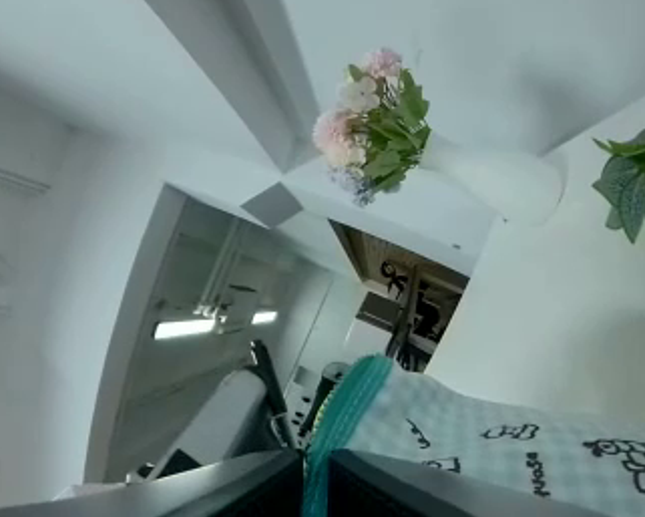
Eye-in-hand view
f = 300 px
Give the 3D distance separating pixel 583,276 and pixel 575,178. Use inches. I get 6.6 inches.
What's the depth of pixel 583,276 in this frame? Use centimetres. Its depth is about 25.2 centimetres.
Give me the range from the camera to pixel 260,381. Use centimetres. Maybe 16.4 centimetres.
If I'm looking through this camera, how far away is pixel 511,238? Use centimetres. The depth is 51.6 centimetres.
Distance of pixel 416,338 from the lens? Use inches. It's 65.4 inches away.
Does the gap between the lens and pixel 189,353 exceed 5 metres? No
